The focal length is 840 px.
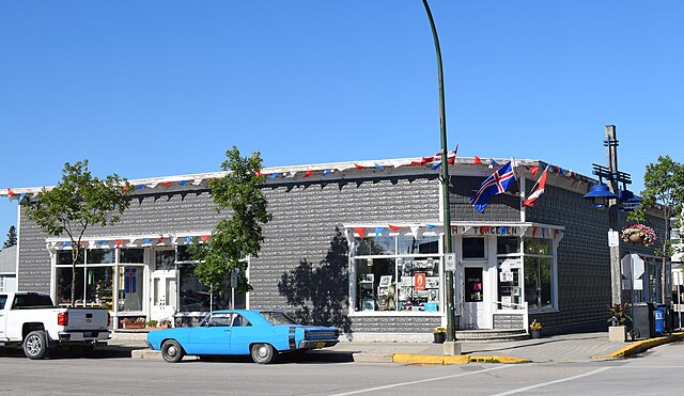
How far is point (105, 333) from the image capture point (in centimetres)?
2308

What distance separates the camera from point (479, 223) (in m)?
25.0

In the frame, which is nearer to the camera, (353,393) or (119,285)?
(353,393)

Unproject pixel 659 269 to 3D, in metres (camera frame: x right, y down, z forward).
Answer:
(15.18, 3.42, 40.28)

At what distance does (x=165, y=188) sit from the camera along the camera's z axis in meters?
29.1

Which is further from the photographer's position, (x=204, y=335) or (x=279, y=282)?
(x=279, y=282)

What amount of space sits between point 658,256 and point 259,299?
808 inches

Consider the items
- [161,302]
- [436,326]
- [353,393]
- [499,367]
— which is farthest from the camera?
[161,302]

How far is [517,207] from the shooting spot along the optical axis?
25.8 metres

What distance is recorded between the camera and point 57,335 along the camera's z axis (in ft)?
72.7

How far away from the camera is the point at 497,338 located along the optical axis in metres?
24.5

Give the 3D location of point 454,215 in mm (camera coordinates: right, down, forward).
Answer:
(3371, 511, 25234)

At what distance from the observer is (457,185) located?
25.4 metres

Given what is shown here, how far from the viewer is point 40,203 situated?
27.5 metres

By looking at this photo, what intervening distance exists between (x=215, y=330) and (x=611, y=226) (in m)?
11.8

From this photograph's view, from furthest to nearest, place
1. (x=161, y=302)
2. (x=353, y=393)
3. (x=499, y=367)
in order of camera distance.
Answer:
(x=161, y=302)
(x=499, y=367)
(x=353, y=393)

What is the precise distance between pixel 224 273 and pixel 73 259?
252 inches

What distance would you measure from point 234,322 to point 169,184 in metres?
9.48

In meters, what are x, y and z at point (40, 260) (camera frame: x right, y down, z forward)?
(-11.25, 2.35, 31.45)

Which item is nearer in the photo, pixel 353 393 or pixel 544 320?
pixel 353 393

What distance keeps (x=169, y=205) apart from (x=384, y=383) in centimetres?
1575

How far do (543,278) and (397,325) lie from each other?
17.3 ft

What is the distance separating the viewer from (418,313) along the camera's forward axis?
25.1m
